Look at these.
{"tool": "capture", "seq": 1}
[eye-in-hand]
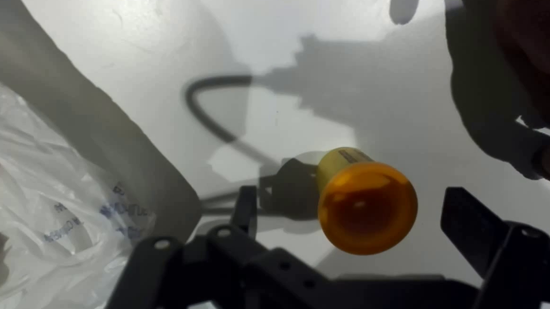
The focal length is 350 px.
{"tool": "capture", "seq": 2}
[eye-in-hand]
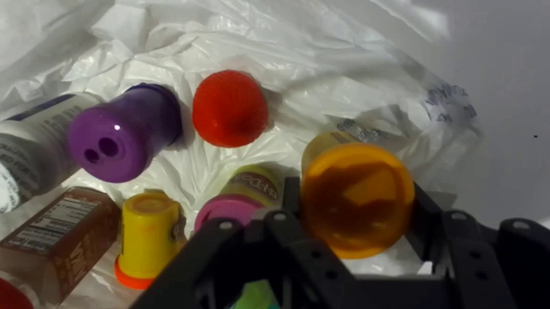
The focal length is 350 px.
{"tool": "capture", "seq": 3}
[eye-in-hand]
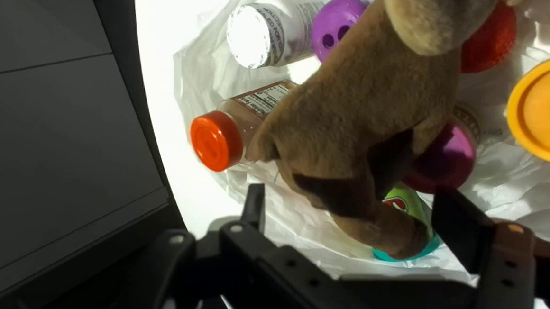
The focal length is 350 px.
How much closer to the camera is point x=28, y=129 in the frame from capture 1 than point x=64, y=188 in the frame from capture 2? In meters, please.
0.123
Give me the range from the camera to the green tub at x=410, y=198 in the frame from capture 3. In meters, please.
0.254
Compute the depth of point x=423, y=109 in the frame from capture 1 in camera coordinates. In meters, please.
0.217
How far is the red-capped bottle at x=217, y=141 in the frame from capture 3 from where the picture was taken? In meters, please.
0.250
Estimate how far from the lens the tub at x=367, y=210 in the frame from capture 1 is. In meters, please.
0.176
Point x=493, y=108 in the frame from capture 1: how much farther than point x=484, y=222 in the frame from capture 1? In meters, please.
0.093
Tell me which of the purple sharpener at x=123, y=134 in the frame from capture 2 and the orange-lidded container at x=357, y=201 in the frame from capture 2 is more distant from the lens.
purple sharpener
